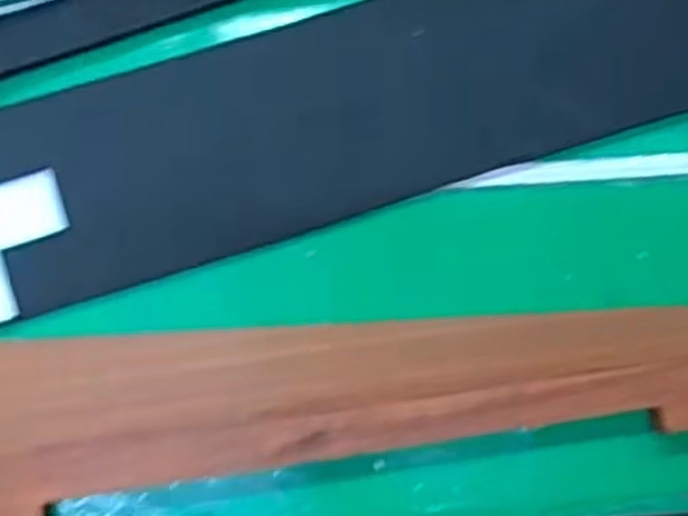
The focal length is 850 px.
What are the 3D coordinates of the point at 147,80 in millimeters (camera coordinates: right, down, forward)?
(-94, -85, 402)

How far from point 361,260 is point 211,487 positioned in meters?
0.120

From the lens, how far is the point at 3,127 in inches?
15.21

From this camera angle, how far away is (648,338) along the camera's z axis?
0.372 m

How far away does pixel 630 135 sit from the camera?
414 millimetres

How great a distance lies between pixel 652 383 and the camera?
0.374 meters

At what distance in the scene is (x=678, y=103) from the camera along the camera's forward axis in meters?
0.418

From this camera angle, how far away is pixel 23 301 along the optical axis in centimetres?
37.4

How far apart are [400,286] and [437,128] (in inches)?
3.15

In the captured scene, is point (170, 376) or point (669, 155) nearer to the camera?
point (170, 376)

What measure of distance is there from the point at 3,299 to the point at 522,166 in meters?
0.241

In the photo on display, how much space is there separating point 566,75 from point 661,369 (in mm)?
143

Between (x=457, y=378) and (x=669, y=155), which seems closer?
(x=457, y=378)

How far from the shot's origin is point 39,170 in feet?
1.255

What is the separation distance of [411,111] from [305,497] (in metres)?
0.186

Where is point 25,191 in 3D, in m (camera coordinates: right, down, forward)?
(-0.143, -0.030, 0.377)

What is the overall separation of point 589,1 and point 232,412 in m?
0.259

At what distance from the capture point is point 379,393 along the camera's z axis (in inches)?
14.33

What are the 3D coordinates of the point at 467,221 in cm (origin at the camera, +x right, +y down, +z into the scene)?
(5.6, -1.7, 39.7)

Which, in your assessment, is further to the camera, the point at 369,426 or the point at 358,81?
the point at 358,81

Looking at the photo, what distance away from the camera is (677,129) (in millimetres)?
416
